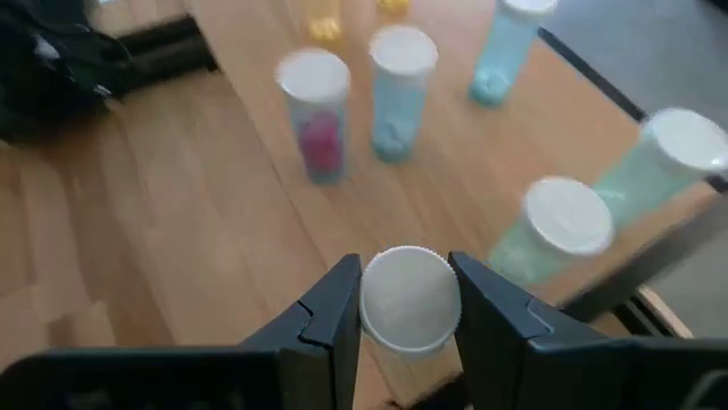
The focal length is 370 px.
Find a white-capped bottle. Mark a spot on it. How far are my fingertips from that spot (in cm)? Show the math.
Where the fingertips would meet: at (406, 267), depth ≈ 10.9 cm
White-capped bottle: at (410, 298), depth ≈ 9.1 cm
Ahead = object depth - fingertip depth = 9.1 - 10.9 = -1.8 cm
Right of the fingertips ≈ -0.1 cm
Down from the fingertips ≈ 0.5 cm
Distance = sqrt(ahead^2 + right^2 + down^2) = sqrt((-1.8)^2 + (-0.1)^2 + 0.5^2) = 1.9 cm
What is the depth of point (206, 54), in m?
0.42
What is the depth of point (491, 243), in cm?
17.3
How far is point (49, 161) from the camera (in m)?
0.36
